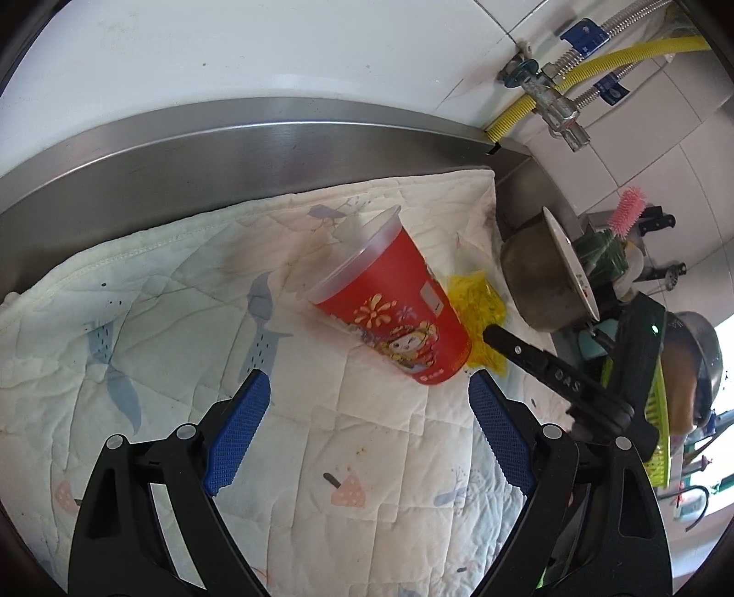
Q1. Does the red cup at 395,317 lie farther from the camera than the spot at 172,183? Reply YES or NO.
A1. YES

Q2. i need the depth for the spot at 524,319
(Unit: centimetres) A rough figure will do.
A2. about 35 centimetres

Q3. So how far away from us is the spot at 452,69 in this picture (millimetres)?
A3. about 156 millimetres

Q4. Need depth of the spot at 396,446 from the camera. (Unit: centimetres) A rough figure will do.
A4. about 19 centimetres

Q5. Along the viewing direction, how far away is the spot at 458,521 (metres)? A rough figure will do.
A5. about 0.18 metres

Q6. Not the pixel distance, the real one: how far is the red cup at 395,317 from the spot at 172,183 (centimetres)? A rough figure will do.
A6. about 14 centimetres

